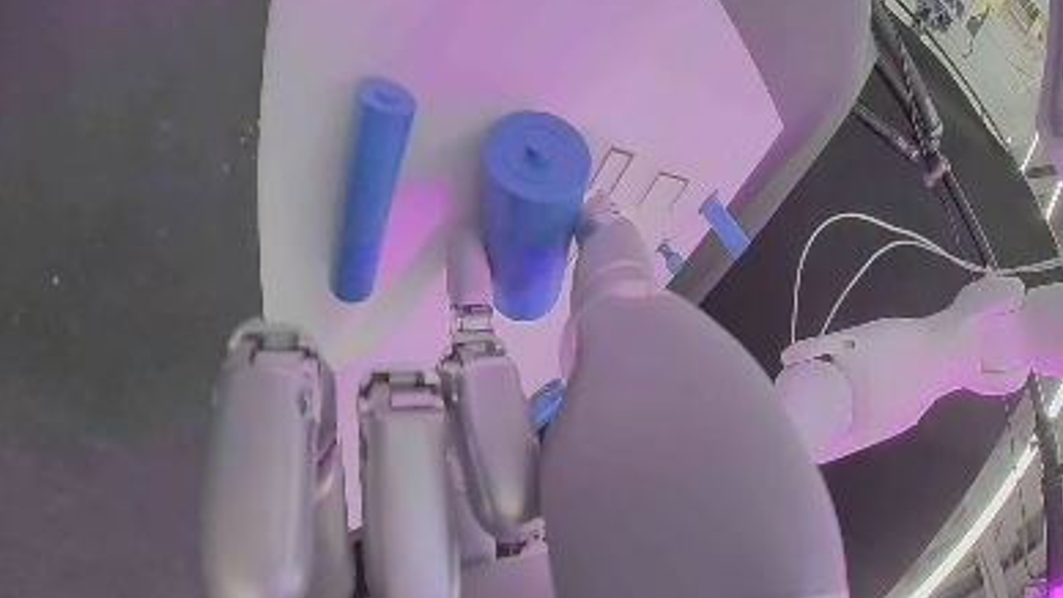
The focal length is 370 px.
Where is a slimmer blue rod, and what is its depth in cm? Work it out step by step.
Location: (371, 187)
Edge pixels: (346, 299), (389, 84)
Size in the image = √((389 - 346)² + (299 - 84)²) = 219 px
Physical size ≈ 4.8 cm
Distance from the camera = focal length × physical size / size in the image = 370 × 4.8 / 219 = 8.1 cm
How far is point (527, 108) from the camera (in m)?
0.11
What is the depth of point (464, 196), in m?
0.12
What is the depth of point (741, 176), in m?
0.31
